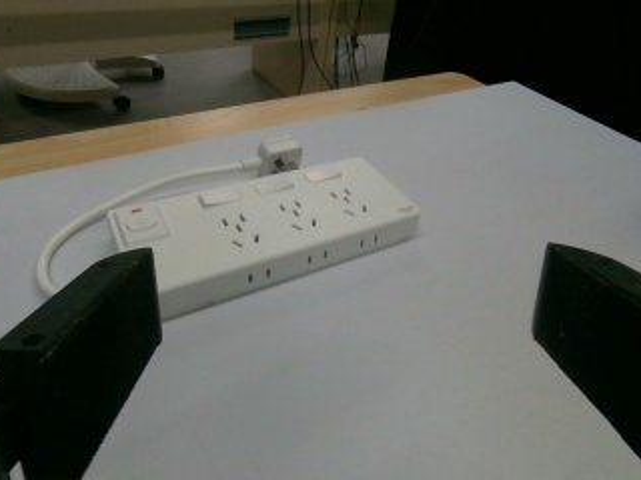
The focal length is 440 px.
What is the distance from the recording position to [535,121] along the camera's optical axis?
0.548 meters

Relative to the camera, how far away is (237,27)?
55.10 inches

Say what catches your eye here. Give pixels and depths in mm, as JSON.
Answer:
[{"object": "power strip", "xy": [267, 235], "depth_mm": 292}]

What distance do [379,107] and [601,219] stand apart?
26.1cm

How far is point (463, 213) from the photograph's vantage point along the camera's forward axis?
1.256 feet

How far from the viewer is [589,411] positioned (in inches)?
9.99

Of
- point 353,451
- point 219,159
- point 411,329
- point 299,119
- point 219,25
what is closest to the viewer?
point 353,451

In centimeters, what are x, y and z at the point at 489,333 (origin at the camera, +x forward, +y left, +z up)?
(28.7, -11.0, -6.1)

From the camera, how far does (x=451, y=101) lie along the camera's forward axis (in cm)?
56.3

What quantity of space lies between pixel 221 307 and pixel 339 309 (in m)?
0.076

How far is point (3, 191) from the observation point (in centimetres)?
32.7

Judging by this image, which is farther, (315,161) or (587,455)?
(315,161)

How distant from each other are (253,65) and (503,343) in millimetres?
2143

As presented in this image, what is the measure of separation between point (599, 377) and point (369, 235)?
23.7 centimetres

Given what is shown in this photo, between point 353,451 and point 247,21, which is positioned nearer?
point 353,451

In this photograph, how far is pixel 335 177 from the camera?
0.353m

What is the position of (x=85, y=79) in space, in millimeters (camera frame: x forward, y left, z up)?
(1651, 922, 632)

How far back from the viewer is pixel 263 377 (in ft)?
0.794
